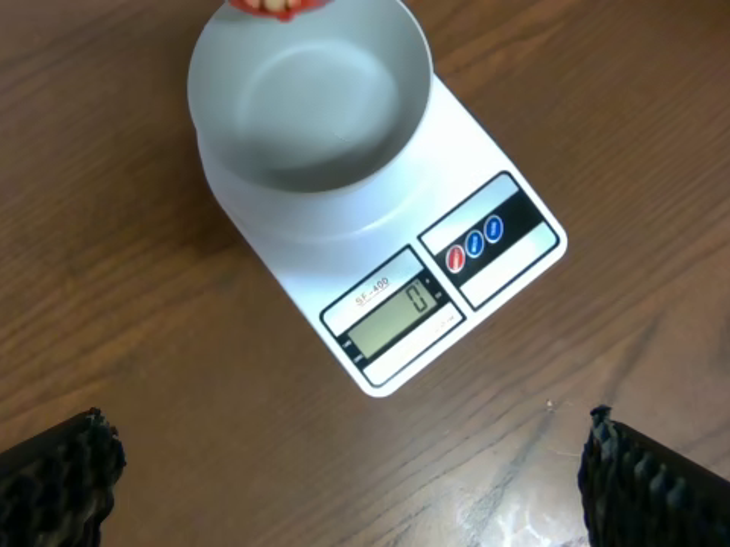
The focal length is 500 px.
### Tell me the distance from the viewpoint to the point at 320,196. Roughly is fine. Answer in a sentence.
From where the picture was taken, the point at 320,196 is about 25 cm away.

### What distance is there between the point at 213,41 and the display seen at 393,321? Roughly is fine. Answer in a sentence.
The actual distance between the point at 213,41 and the display seen at 393,321 is close to 17 cm.

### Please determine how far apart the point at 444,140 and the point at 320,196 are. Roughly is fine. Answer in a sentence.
The 3D distance between the point at 444,140 and the point at 320,196 comes to 9 cm.

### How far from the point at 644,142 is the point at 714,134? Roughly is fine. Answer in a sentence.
The point at 644,142 lies at a distance from the point at 714,134 of about 4 cm.

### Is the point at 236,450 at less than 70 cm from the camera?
yep

